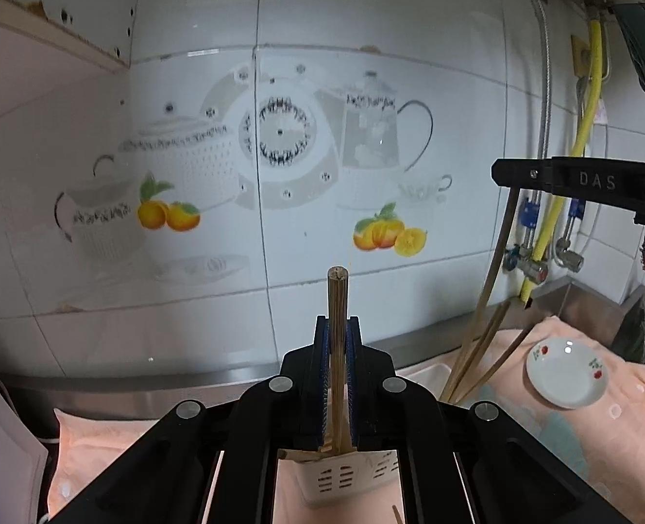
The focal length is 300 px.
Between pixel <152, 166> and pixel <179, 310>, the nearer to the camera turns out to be pixel <152, 166>.
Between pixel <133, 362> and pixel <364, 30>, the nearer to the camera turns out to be pixel <364, 30>.
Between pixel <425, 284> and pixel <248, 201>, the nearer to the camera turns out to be pixel <248, 201>.
